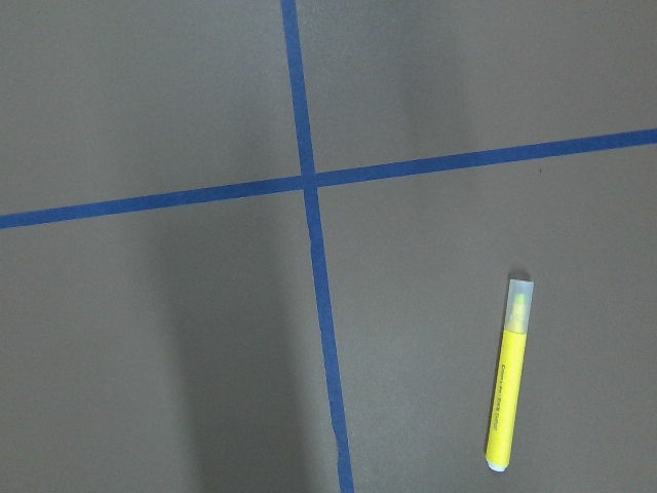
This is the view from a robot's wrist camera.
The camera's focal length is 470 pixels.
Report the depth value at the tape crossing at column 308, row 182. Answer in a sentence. The camera depth at the tape crossing at column 308, row 182 is 332 mm.
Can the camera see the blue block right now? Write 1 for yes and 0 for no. 0
